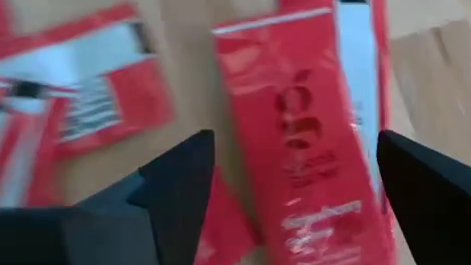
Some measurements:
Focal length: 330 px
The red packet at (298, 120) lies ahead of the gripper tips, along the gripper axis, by 2 cm.
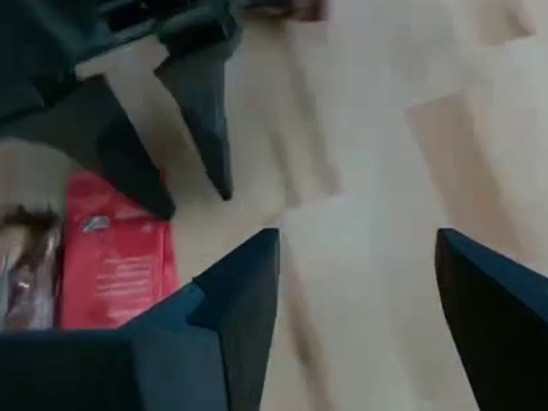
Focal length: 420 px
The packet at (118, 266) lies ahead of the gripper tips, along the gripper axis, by 7 cm.
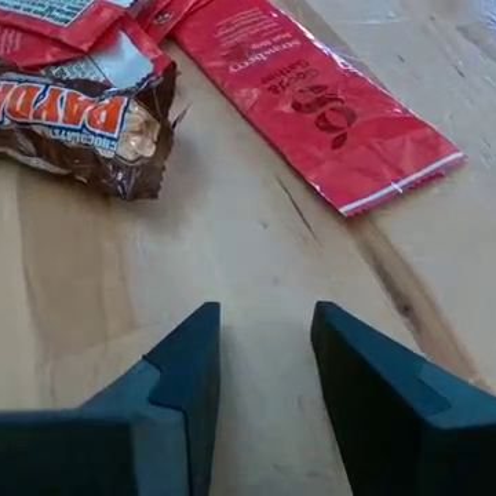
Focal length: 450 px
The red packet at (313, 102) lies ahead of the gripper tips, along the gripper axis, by 6 cm.
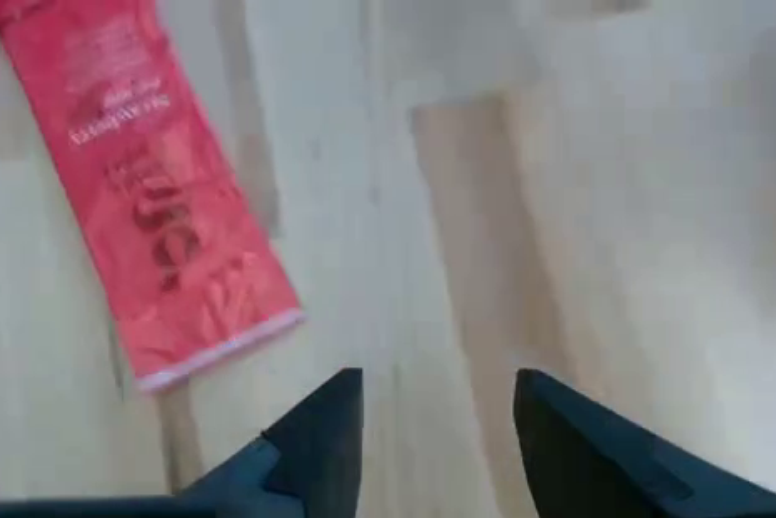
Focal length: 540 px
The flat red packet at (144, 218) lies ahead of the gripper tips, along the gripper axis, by 6 cm.
